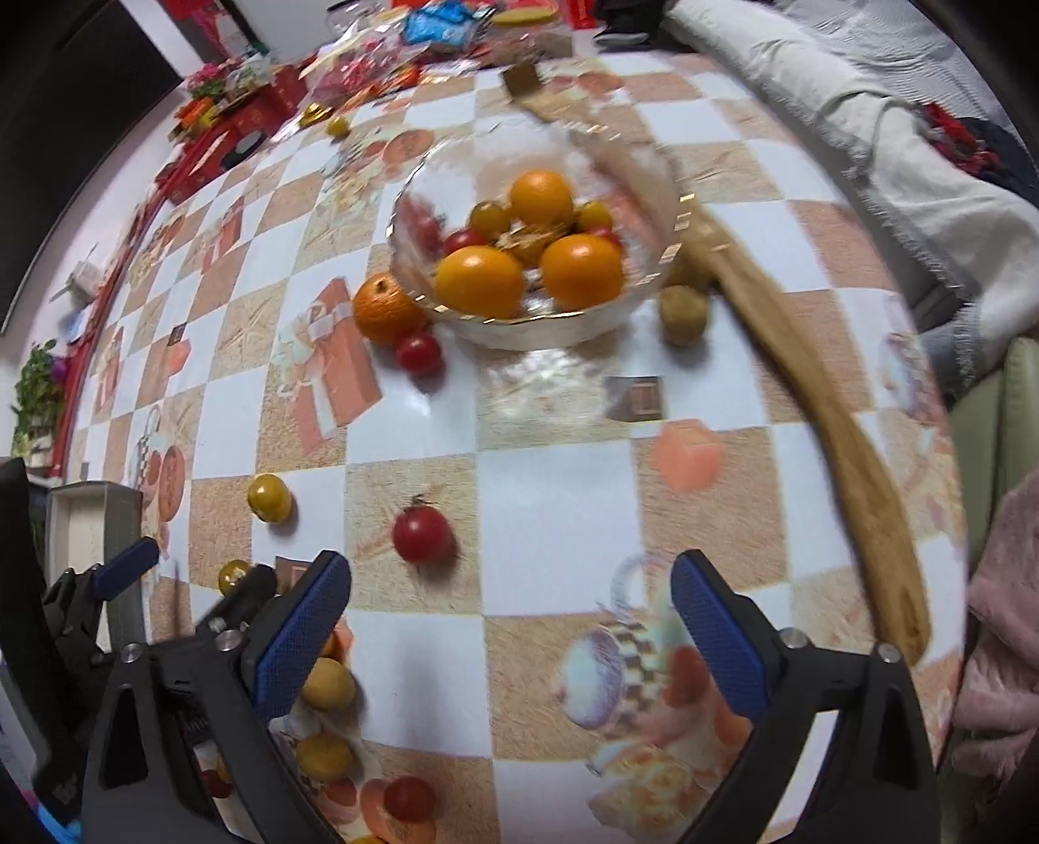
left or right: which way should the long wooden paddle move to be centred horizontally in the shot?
Left.
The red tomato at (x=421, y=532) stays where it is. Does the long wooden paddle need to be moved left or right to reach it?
Left.
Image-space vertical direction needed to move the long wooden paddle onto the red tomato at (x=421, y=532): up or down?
Down.
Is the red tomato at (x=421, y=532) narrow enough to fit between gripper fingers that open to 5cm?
Yes.
